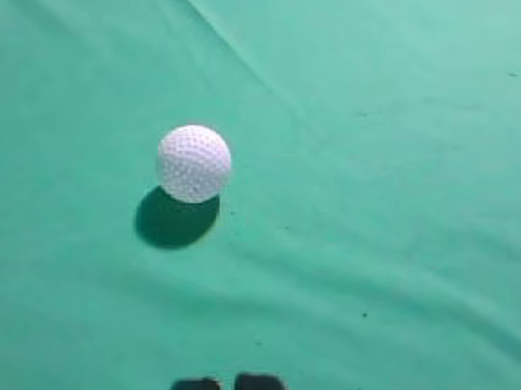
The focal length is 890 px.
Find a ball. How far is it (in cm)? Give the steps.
Pixel: (193, 151)
Opposite edges: (195, 126), (195, 202)
Apparent size = 202 - 126 = 76 px
Actual size ≈ 3.8 cm
Distance = focal length · actual size / apparent size = 890 · 3.8 / 76 = 44.5 cm
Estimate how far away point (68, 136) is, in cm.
50.0
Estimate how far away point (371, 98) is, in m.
0.527
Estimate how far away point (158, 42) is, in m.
0.561
